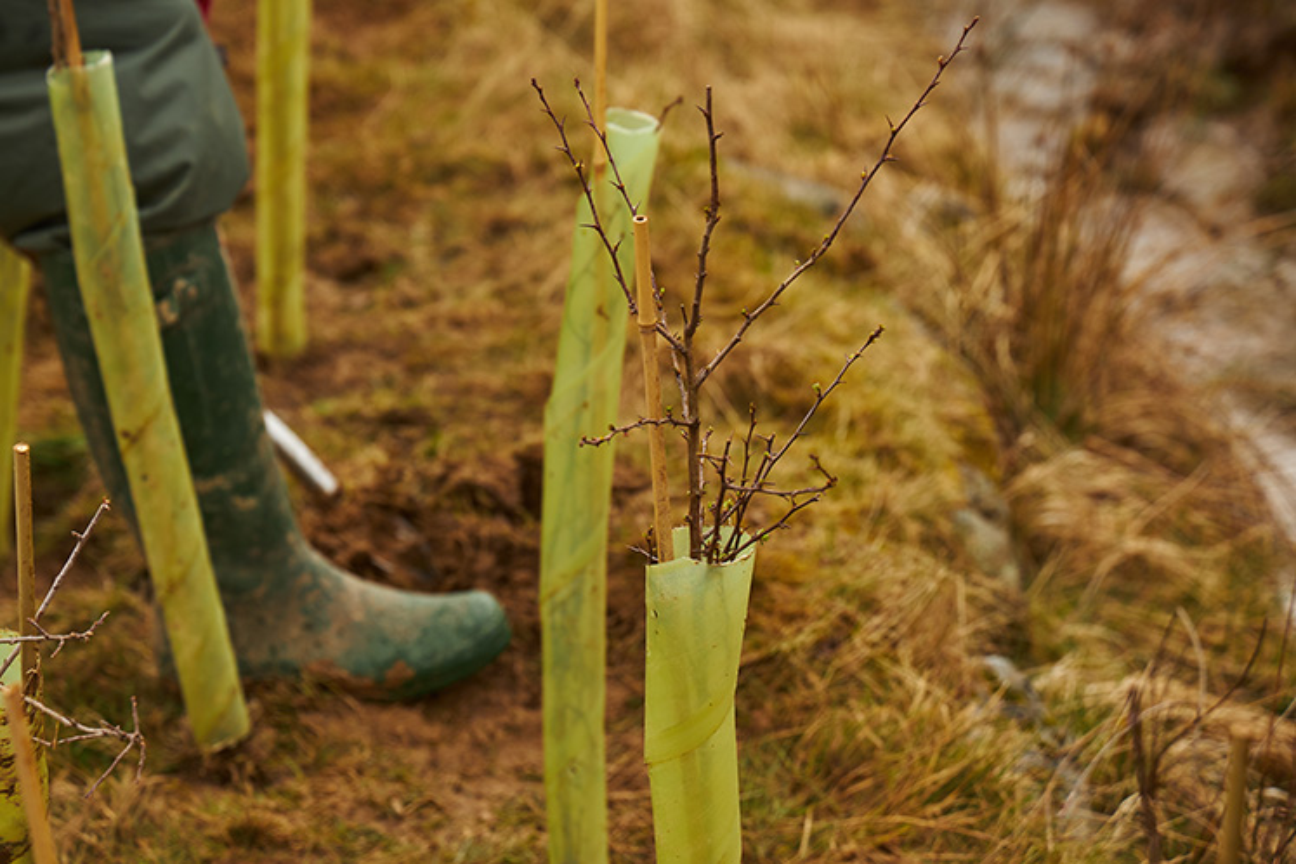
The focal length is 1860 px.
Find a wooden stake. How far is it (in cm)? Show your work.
Position in the image: (653, 389)
Edge pixels: (639, 216), (667, 559)
Apparent span = √((667 - 639)² + (559 - 216)²) = 344 px
True span ≈ 19.6 cm
Distance = focal length × true span / apparent span = 1860 × 19.6 / 344 = 106.0 cm
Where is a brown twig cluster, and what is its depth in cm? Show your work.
Position in the image: (693, 373)
Edge pixels: (708, 87), (719, 561)
Apparent span = √((719 - 708)² + (561 - 87)²) = 474 px
True span ≈ 27.9 cm
Distance = focal length × true span / apparent span = 1860 × 27.9 / 474 = 109.5 cm
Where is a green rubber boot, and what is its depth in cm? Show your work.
Position in the image: (257, 504)
Edge pixels: (70, 254), (410, 694)
Apparent span = √((410 - 70)² + (694 - 254)²) = 556 px
True span ≈ 50.4 cm
Distance = focal length × true span / apparent span = 1860 × 50.4 / 556 = 168.6 cm
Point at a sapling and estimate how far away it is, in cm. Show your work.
Position in the image: (713, 526)
Edge pixels: (693, 859), (706, 96)
Apparent span = √((706 - 693)² + (859 - 96)²) = 763 px
True span ≈ 44.7 cm
Distance = focal length × true span / apparent span = 1860 × 44.7 / 763 = 109.0 cm
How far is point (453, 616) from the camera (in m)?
1.767
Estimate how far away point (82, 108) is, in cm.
131.2
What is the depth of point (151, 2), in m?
1.484
